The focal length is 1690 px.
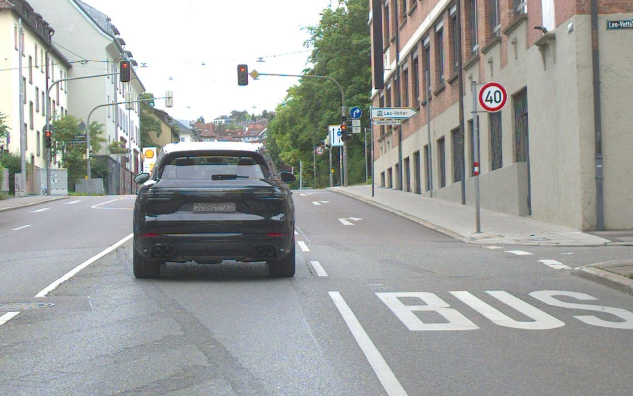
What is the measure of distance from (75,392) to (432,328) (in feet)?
15.2

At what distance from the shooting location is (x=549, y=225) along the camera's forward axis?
3363 centimetres

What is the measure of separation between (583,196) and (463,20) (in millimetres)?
19558

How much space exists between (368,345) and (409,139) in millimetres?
57535

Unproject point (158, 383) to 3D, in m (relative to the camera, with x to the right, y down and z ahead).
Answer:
(-1.05, 1.23, 11.24)

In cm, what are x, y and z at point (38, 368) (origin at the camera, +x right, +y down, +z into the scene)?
(-199, 121, 1202)

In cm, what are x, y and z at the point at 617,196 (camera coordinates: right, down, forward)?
(559, -3, 3152)

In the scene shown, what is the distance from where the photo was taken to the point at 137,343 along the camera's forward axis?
44.8ft

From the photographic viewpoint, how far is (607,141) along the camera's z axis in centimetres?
3157

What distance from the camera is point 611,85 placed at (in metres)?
31.5

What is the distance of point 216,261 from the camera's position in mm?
19704

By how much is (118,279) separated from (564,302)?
583 centimetres

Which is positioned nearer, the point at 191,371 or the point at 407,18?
the point at 191,371

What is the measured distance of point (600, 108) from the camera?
31580 mm

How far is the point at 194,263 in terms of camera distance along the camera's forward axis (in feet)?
66.2

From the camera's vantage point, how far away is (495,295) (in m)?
17.9

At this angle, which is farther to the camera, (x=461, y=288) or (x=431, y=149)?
(x=431, y=149)

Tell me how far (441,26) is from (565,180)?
23.3 meters

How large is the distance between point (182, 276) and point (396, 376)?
9.18m

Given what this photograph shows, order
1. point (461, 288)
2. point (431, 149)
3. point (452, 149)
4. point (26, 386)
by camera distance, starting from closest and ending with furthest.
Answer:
point (26, 386)
point (461, 288)
point (452, 149)
point (431, 149)

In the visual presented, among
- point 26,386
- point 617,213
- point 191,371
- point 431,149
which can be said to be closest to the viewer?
point 26,386

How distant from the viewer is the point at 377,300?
683 inches

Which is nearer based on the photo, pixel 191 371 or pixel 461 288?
pixel 191 371
